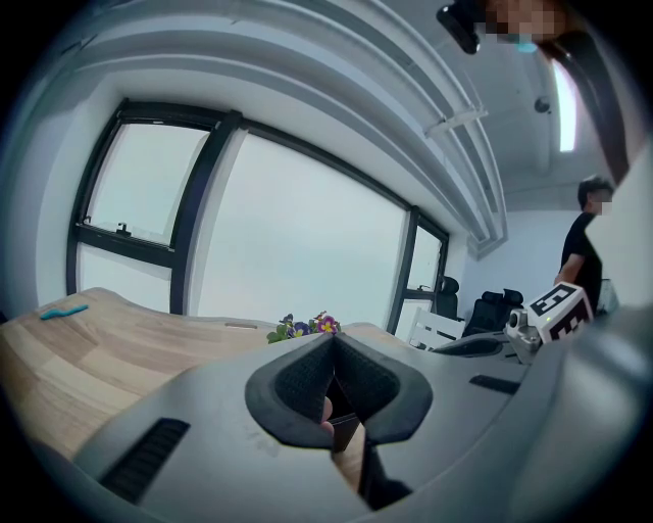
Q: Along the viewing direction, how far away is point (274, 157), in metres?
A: Looks like 0.85 metres.
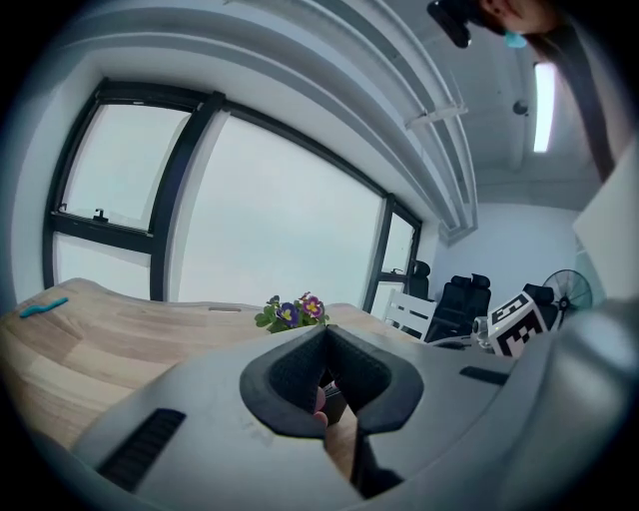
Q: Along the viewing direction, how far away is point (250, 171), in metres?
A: Looks like 0.79 metres.
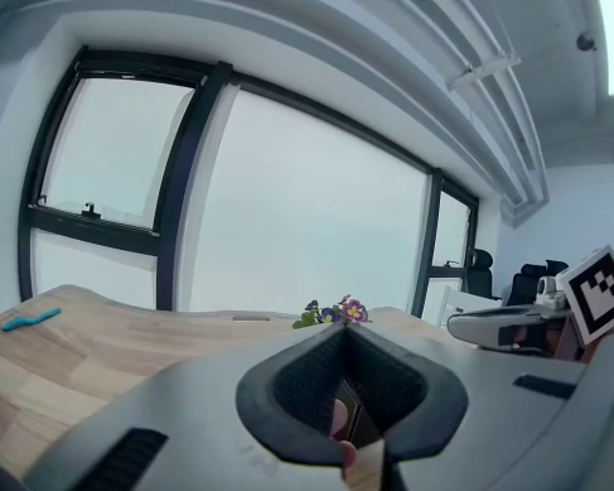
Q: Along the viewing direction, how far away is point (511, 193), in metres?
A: Looks like 1.52 metres.
